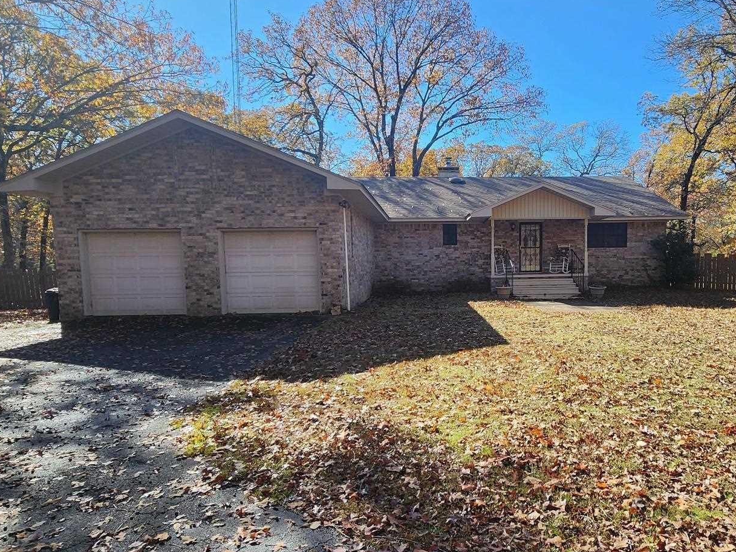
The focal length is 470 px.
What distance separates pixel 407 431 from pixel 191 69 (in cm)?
2043

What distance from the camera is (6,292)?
19998 mm

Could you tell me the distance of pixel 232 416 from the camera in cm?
612

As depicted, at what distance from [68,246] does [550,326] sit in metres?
11.8

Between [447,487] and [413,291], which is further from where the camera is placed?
[413,291]

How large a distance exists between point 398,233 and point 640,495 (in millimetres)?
15955

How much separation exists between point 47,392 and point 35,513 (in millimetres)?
3899

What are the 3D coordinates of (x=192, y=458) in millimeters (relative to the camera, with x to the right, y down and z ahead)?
(-1649, 1824, 5005)

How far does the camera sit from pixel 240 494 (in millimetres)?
4181

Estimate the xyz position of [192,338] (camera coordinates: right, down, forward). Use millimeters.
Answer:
(-3538, 1395, 10983)

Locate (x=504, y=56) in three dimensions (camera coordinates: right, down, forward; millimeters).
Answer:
(8098, -12539, 27092)

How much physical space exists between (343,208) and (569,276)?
925cm

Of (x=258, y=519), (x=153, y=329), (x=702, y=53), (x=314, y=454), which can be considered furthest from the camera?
(x=702, y=53)

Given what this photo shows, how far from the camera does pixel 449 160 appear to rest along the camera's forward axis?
26111 mm

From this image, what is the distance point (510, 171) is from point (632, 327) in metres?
31.2

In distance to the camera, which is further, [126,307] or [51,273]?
[51,273]

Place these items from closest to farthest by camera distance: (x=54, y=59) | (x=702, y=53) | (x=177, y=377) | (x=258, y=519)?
(x=258, y=519) < (x=177, y=377) < (x=702, y=53) < (x=54, y=59)

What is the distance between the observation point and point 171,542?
11.7 feet

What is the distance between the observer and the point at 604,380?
20.0 ft

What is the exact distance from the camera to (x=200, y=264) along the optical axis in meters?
13.0

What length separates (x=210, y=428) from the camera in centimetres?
578

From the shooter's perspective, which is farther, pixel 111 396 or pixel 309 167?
pixel 309 167

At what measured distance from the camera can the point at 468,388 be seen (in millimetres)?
6295
